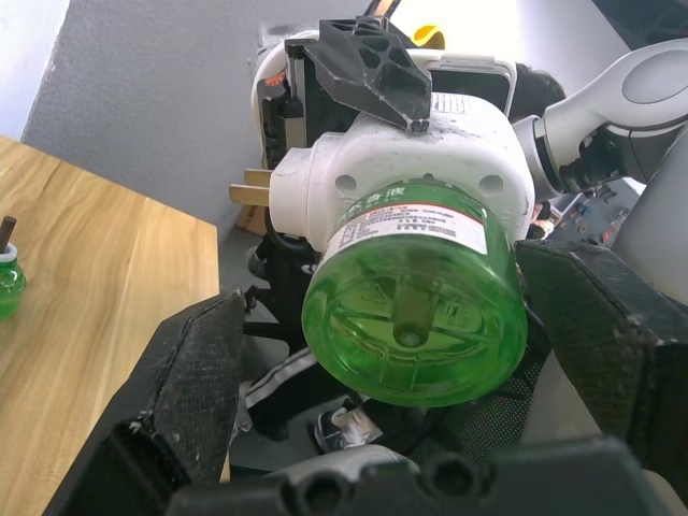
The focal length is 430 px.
Compared with point (168, 242), is point (185, 356) farther from the camera? Yes or no? Answer: No
hey which is further back, point (127, 296) or point (70, 310) Answer: point (127, 296)
How do point (54, 356) and point (138, 43) compare, which is closer to the camera? Answer: point (54, 356)
Depth of point (411, 111) from the viewer? Use meters. Answer: 0.113
Taking depth into account, what's the distance between point (185, 356) and point (127, 296)? Use meters. Answer: 0.372
How far apart are point (54, 356) and point (168, 242) in real space, point to point? Use meters. Answer: 0.231
